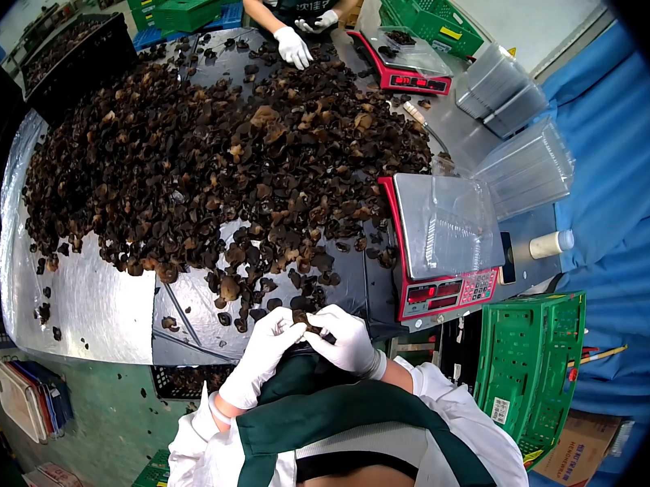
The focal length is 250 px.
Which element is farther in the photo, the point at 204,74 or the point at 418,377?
the point at 204,74

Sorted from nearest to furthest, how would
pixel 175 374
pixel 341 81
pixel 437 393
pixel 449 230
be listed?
1. pixel 437 393
2. pixel 449 230
3. pixel 341 81
4. pixel 175 374

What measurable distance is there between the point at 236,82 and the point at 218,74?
0.080m

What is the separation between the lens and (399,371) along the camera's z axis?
0.343 m

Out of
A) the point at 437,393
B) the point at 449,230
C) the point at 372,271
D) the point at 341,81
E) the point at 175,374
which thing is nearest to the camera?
the point at 437,393

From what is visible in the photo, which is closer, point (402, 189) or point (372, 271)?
point (402, 189)

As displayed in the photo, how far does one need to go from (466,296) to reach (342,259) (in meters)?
0.322

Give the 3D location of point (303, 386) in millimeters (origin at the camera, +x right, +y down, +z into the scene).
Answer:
(-30, 222, 343)

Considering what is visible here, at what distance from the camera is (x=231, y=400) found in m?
0.298

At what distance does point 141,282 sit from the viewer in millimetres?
448

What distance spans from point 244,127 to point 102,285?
50.8 cm

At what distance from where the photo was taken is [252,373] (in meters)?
0.310

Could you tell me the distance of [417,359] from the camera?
144.9 cm

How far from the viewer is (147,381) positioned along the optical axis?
103.4cm

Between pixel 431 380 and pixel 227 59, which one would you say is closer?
pixel 431 380

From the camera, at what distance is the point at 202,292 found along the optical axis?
0.469 meters

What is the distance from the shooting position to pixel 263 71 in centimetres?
62.2

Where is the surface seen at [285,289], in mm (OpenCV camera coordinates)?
(-81, 95, 505)

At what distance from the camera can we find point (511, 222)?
71.5 cm

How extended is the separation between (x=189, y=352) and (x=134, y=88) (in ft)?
2.200

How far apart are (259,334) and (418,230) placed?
35.0cm

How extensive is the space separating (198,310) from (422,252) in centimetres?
46.8

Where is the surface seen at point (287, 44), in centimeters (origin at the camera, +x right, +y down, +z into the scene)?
(-9.6, -58.2, 55.1)
